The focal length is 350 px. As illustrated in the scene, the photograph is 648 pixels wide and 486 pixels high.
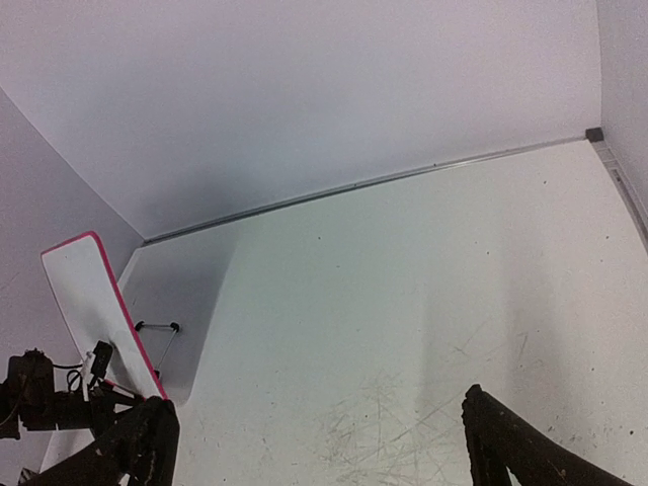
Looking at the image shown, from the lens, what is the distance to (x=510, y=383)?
294mm

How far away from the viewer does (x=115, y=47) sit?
0.484 meters

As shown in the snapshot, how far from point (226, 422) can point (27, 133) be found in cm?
86.0

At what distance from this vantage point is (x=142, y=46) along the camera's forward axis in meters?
0.481

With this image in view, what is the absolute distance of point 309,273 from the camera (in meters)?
0.529

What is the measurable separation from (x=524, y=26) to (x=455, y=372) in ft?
1.473

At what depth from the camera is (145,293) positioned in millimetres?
740

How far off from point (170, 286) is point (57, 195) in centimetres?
43.1

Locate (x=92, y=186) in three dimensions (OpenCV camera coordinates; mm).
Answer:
(-628, -159, 832)

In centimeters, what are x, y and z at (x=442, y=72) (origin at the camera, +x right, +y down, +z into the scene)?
(18.2, -24.7, 44.0)

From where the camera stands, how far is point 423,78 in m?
0.455

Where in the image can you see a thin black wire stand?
[157, 326]

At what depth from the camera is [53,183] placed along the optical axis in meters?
0.731

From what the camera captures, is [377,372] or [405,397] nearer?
[405,397]

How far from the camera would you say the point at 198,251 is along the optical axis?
2.402 feet

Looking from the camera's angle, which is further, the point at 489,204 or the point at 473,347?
the point at 489,204

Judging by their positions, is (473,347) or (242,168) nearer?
(473,347)

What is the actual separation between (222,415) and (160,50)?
582mm
